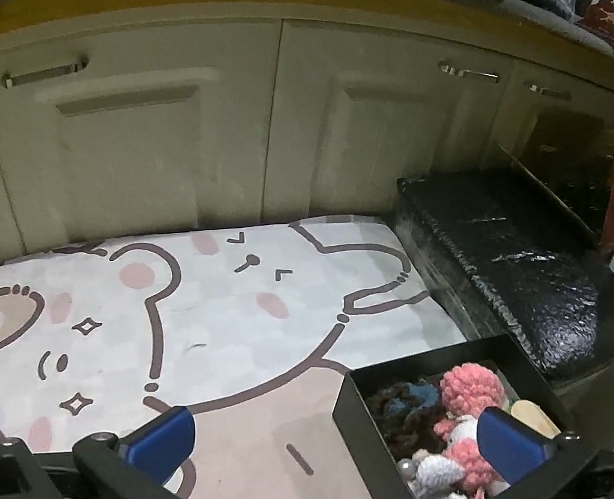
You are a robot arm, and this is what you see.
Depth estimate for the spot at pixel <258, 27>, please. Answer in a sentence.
The depth is 415 millimetres.

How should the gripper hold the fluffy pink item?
Gently, with a light squeeze

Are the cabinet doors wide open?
No, they're closed

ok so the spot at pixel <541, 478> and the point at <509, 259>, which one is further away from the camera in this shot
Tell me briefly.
The point at <509, 259>, by depth.

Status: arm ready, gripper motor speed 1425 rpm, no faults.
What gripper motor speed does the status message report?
The gripper motor speed is 1425 rpm.

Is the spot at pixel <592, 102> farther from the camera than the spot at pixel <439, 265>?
yes

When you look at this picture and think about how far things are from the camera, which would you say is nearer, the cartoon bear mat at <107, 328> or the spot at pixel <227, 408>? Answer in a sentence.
The spot at pixel <227, 408> is the nearer one.

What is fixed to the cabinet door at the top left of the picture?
A metal handle

